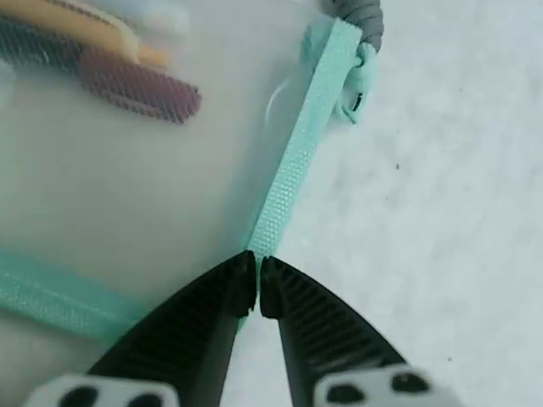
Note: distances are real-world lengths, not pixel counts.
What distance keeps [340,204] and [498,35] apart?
0.11 meters

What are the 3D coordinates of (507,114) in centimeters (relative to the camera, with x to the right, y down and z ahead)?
(10.7, -4.0, 18.0)

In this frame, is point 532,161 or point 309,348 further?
point 532,161

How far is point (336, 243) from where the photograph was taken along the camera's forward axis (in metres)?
0.16

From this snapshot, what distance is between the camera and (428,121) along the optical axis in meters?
0.18

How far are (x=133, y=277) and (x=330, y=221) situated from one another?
0.08 meters

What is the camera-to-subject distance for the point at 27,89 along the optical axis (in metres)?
0.14

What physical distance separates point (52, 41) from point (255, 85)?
0.07 metres

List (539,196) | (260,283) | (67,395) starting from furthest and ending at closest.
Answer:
1. (539,196)
2. (260,283)
3. (67,395)

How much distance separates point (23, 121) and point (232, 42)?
3.16 inches

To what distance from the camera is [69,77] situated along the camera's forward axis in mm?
147

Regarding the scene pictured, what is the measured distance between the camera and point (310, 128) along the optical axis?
5.68 inches

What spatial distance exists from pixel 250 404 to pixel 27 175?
0.12m

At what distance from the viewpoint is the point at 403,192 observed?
6.69 inches

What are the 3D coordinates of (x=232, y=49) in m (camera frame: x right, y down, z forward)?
(-0.015, -0.059, 0.155)

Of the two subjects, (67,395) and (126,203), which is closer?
(67,395)

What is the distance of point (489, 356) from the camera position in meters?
0.17

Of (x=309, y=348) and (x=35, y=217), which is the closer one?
(x=309, y=348)

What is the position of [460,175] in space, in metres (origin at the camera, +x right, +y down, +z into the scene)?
(0.083, -0.012, 0.174)

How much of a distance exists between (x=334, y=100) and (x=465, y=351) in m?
0.12

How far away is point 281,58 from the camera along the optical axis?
0.16m

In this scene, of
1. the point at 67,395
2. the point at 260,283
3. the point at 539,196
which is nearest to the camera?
the point at 67,395

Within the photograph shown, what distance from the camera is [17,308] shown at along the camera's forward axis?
0.440 feet
